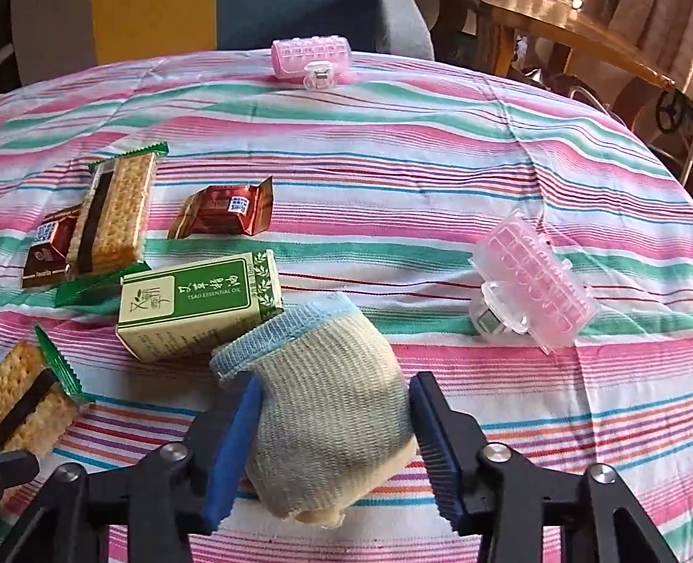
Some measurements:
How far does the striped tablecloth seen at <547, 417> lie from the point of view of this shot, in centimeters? 15.1
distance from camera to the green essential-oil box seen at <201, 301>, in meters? 0.142
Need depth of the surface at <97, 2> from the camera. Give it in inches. 24.0
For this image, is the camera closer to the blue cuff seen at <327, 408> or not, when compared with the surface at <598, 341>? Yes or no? yes
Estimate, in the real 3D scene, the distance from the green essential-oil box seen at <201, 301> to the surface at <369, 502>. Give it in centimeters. 10.4
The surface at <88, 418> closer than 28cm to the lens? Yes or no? yes
